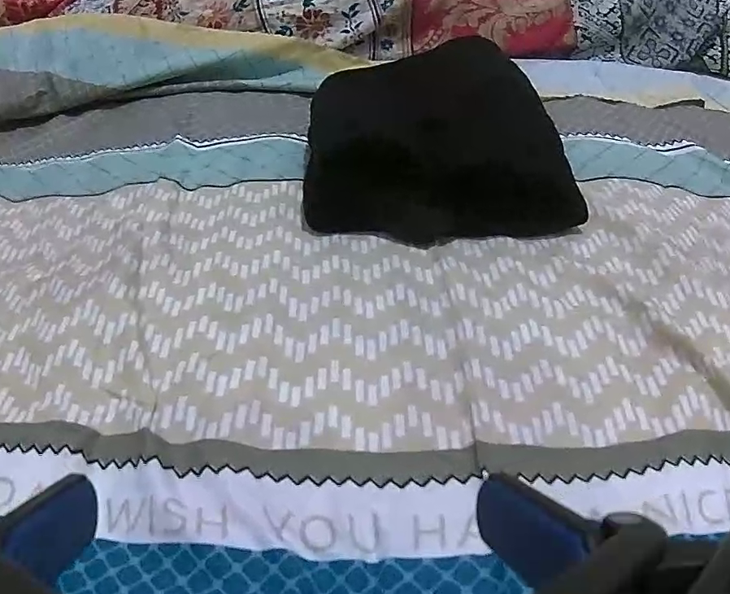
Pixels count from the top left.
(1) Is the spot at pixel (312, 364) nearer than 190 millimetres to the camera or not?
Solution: no
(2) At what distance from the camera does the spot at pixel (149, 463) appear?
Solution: around 263 millimetres
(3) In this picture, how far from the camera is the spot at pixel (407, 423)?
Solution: around 290 millimetres
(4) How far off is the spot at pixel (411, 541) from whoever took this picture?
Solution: around 237 millimetres
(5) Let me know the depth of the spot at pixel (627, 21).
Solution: around 694 millimetres
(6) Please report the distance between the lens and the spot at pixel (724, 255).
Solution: around 385 millimetres
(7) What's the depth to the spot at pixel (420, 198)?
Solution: around 409 millimetres
